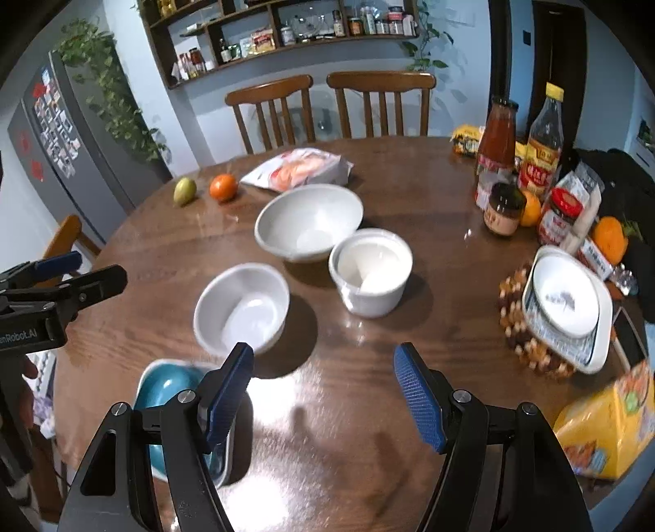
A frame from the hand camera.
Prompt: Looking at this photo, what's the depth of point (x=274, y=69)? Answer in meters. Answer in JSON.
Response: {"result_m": 0.945}

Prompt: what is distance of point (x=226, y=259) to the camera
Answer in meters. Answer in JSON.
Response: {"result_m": 0.372}

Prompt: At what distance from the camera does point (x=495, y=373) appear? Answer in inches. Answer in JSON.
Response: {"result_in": 8.3}

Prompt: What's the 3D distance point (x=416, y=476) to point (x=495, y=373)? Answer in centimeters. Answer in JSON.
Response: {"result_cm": 13.3}

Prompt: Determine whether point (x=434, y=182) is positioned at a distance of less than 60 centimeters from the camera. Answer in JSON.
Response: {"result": true}

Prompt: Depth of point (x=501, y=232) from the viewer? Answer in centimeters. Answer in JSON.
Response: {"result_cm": 29.8}

